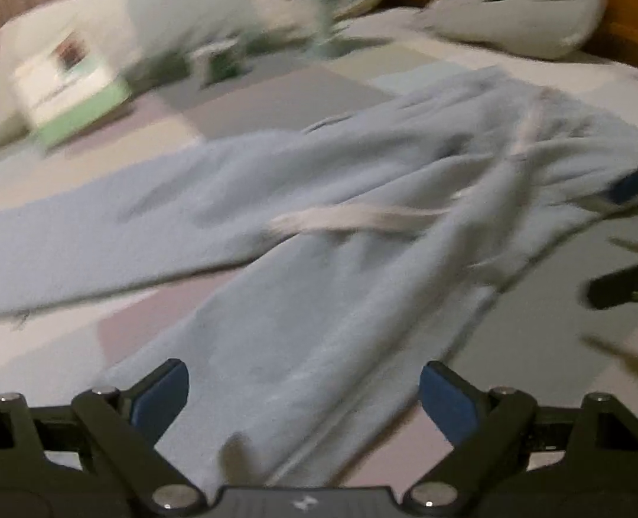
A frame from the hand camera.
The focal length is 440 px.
Query: Who's farther from the camera here, the point at <215, 166> or the point at <128, 436>?
Result: the point at <215, 166>
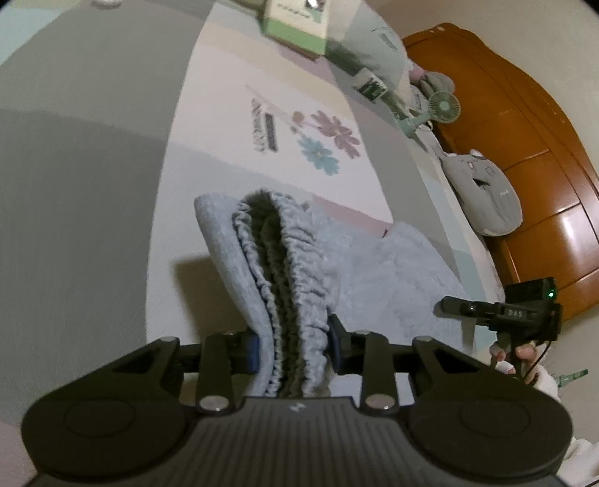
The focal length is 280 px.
Query: Who's farther from the camera here, the grey plush at <486, 195> or the flower-print mat at <285, 123>?
Result: the grey plush
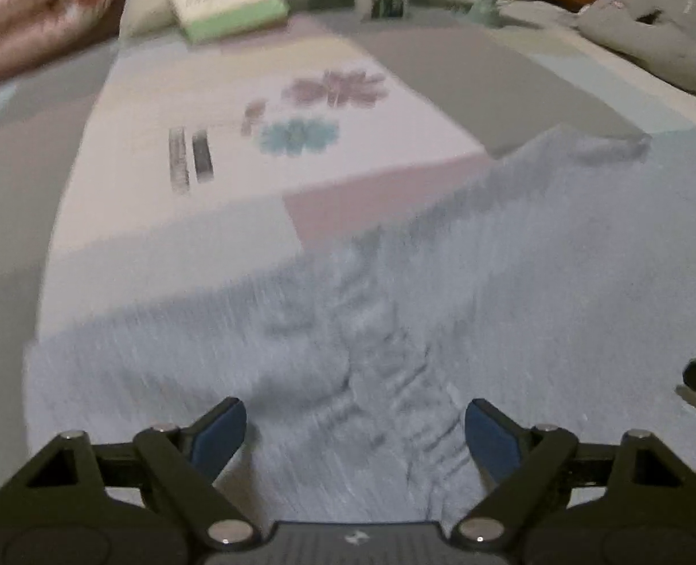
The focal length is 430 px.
Query: Who's farther from the camera here, the grey cushion at <664, 34> or the point at <304, 251>?
Result: the grey cushion at <664, 34>
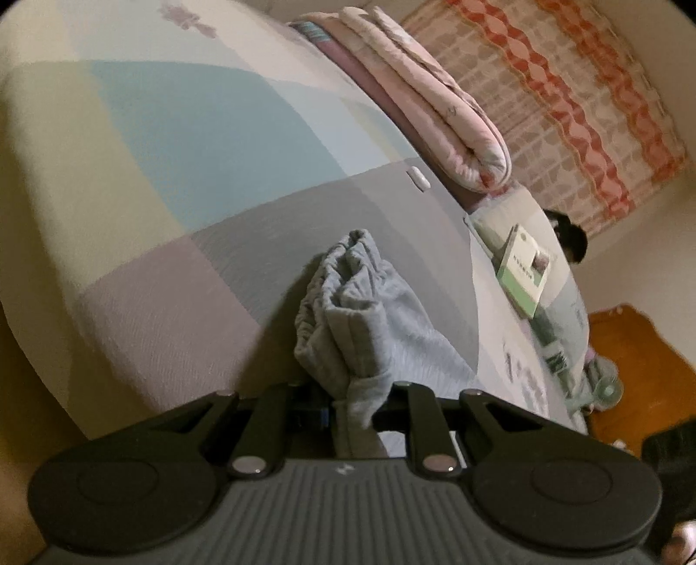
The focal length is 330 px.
Query: Who's farther from the camera here, the point at <81, 345> or the point at <255, 232>?
Result: the point at <255, 232>
